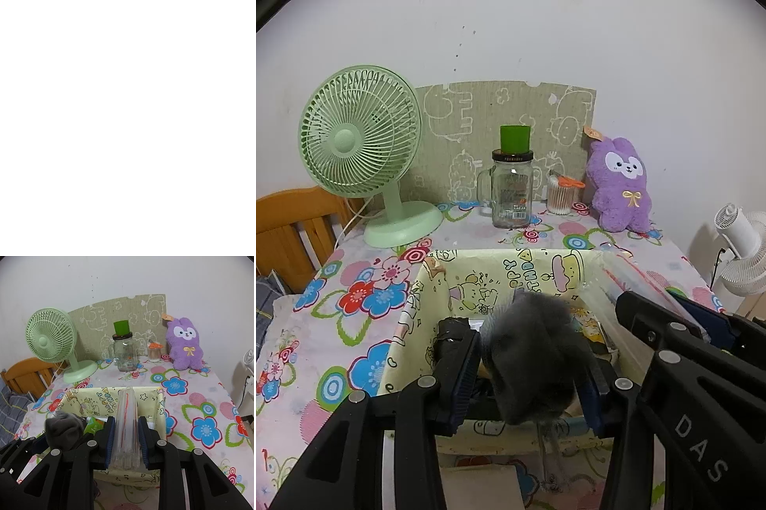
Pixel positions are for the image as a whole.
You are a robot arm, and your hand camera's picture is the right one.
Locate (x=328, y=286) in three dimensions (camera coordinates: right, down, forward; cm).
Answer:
(-30.5, 4.6, 31.6)

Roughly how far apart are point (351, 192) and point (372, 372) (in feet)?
0.909

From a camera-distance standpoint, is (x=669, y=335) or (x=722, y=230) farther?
(x=722, y=230)

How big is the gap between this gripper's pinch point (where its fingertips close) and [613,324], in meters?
0.057

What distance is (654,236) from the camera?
446 mm

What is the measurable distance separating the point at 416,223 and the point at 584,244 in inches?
12.38

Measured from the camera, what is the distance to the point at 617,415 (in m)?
0.057

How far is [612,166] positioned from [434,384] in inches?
19.11

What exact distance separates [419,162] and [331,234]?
34.7cm

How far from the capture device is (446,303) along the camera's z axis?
227 millimetres

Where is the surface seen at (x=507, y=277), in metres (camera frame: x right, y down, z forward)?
(-0.003, 0.021, 0.223)

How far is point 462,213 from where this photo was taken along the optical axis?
0.512 m

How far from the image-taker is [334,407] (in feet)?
0.537

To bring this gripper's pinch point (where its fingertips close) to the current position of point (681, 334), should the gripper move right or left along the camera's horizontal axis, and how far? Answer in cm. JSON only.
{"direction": "right", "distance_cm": 5.4}

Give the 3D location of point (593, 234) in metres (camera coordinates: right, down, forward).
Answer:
(0.155, -0.041, 0.440)

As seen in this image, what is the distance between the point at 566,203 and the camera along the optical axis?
496mm

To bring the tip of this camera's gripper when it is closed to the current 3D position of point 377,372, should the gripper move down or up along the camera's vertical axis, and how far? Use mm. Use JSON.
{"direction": "down", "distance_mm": 77}

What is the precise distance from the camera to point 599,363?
0.260 feet

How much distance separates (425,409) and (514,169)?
15.14 inches

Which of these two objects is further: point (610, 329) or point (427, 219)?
point (427, 219)

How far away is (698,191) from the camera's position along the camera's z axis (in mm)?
550

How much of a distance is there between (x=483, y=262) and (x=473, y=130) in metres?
0.385

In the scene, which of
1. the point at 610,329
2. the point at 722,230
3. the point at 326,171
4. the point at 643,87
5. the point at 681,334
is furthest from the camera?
the point at 722,230

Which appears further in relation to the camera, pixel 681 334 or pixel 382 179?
pixel 382 179

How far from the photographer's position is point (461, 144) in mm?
488

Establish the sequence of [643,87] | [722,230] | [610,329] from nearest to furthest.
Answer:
1. [610,329]
2. [643,87]
3. [722,230]

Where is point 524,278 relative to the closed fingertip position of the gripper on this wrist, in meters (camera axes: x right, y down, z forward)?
(0.007, -0.023, 0.097)
